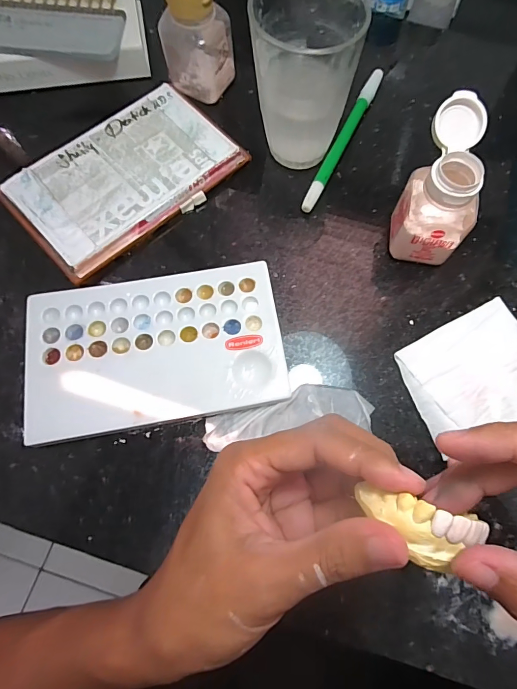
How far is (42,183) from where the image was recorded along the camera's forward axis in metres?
0.274

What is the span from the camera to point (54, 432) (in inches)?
8.93

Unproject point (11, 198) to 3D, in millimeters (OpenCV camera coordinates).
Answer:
(-164, -98, 271)

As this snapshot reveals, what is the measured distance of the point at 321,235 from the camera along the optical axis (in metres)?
0.273

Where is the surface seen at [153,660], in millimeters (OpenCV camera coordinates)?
(-41, 125, 153)

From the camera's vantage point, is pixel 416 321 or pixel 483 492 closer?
pixel 483 492

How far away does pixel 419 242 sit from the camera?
0.238 metres

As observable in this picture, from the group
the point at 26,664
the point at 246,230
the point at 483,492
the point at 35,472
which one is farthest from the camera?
the point at 246,230

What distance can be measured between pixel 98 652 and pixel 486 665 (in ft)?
0.635

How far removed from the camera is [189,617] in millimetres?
151

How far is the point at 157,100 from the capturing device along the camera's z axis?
296 mm

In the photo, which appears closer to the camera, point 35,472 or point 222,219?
point 35,472

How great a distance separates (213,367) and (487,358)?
174mm

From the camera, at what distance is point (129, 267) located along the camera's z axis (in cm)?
27.1

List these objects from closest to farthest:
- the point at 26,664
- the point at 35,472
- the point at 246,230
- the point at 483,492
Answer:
the point at 483,492, the point at 26,664, the point at 35,472, the point at 246,230

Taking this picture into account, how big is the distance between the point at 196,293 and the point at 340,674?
0.375 metres

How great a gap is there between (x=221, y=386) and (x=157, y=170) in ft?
0.527

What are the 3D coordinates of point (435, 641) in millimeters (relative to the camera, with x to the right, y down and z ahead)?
(94, 158, 195)

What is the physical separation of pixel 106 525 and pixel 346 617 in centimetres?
14.1

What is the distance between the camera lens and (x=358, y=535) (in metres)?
0.139

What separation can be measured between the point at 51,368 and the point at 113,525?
98 mm

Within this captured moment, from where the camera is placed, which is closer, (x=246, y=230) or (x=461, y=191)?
(x=461, y=191)

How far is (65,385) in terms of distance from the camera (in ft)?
0.768
